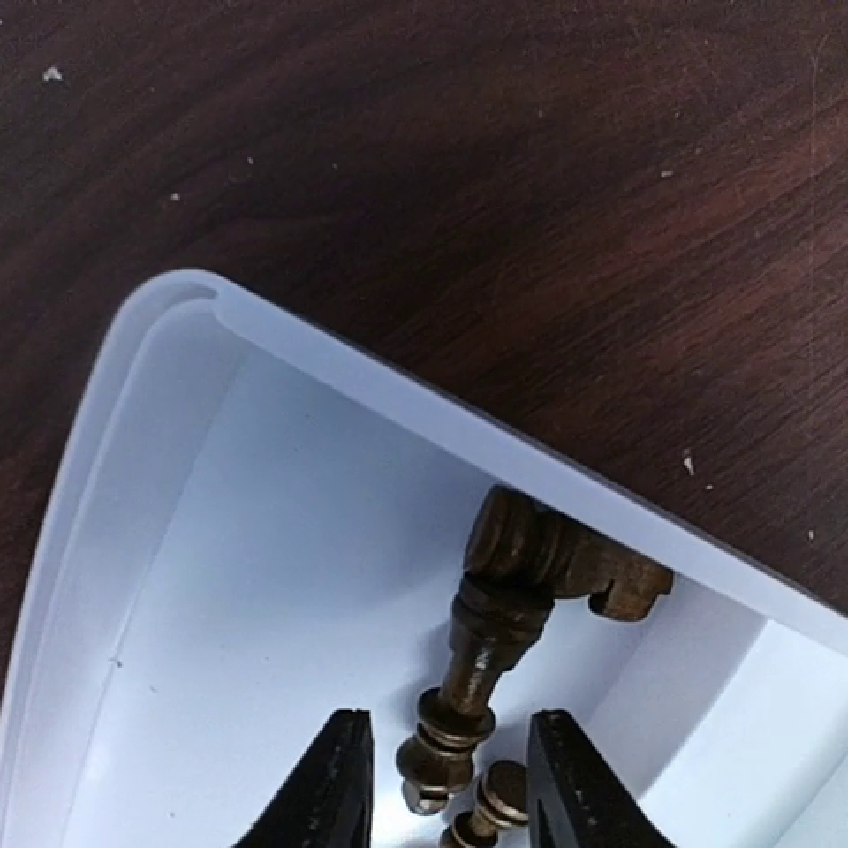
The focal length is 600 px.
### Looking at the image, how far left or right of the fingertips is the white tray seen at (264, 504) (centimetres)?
3.6 centimetres to the left

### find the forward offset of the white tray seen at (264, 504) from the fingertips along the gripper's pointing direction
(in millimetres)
34 millimetres

